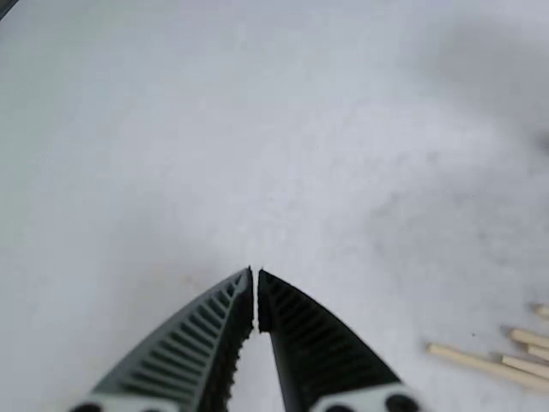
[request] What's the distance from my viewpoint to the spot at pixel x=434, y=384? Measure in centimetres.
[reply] 16.3 cm.
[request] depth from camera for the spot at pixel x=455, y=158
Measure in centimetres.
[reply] 20.9 cm.
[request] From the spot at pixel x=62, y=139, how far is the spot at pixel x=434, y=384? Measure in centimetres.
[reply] 25.6 cm.
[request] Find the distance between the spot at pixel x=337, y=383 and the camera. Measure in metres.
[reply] 0.085 m.
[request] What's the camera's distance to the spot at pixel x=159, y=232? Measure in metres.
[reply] 0.217 m.
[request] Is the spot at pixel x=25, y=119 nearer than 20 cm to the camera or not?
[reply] No.
